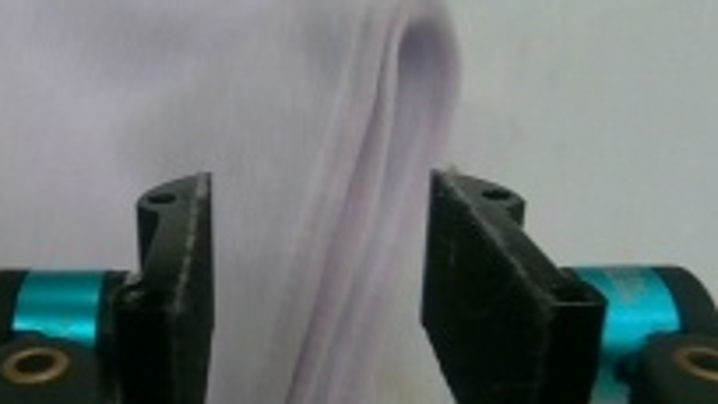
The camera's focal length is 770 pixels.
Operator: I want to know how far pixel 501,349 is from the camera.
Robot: In camera coordinates, pixel 501,349 has a depth of 8 centimetres.
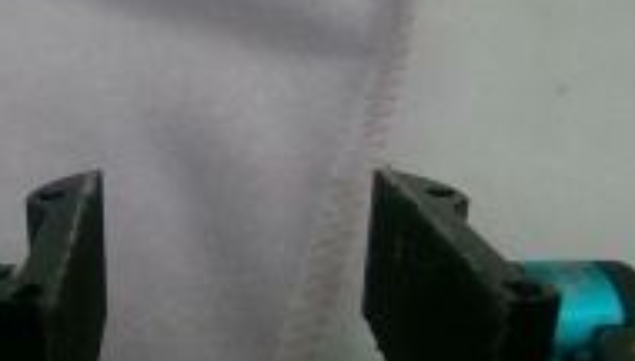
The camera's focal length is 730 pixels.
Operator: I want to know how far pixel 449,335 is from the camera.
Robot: In camera coordinates, pixel 449,335 has a depth of 8 centimetres.
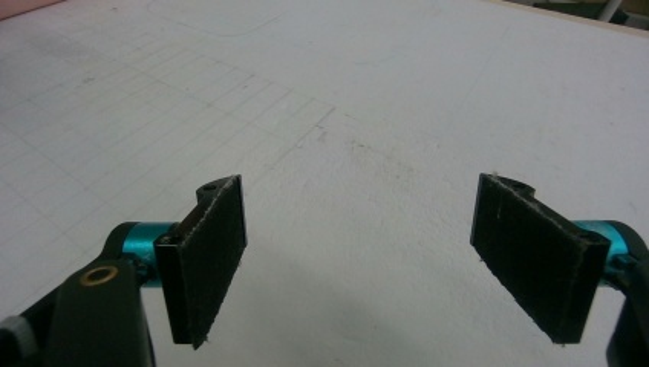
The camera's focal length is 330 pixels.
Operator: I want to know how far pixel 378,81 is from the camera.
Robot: In camera coordinates, pixel 378,81 has a depth of 26 centimetres.
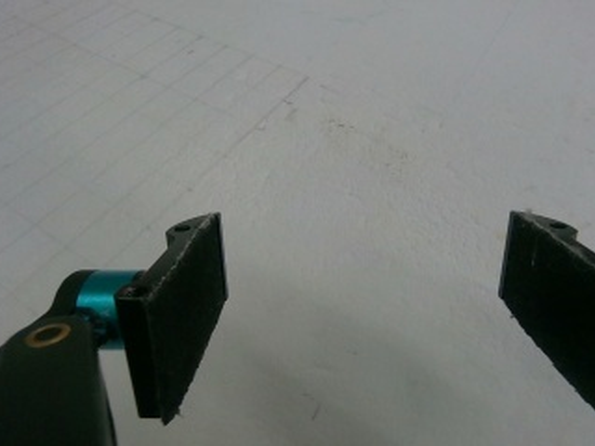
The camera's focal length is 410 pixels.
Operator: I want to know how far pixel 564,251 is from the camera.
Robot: In camera coordinates, pixel 564,251 has a depth of 8 centimetres.
